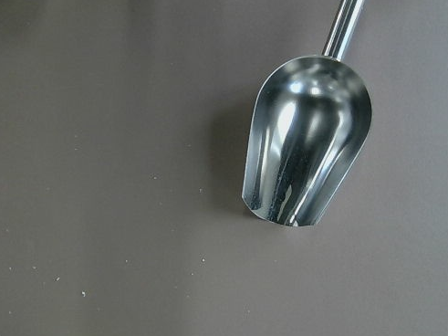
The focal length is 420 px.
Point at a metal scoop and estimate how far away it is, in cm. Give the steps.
Location: (312, 115)
Endpoints: (266, 80), (369, 100)
Span in pixels = sqrt((369 - 266)**2 + (100 - 80)**2) = 105 px
Real span ~ 8.5 cm
Depth = focal length * real span / span in pixels = 420 * 8.5 / 105 = 34.0 cm
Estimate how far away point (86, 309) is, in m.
0.381
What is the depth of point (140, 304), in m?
0.381
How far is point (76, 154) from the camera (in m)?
0.387
